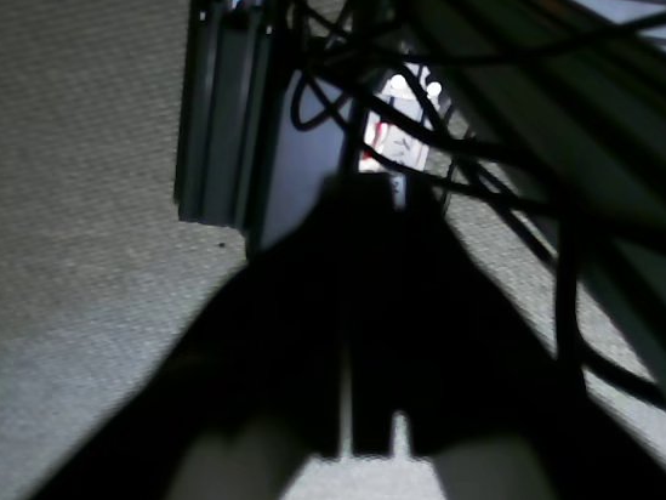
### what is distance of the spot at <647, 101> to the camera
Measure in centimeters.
19.7 cm.

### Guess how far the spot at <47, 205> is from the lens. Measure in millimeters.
637 mm.

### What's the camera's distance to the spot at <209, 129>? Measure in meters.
0.578 m.

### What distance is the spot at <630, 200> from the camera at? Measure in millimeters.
186 mm.

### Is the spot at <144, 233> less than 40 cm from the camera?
No.

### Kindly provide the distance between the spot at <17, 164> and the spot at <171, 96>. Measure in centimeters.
15.5 cm.

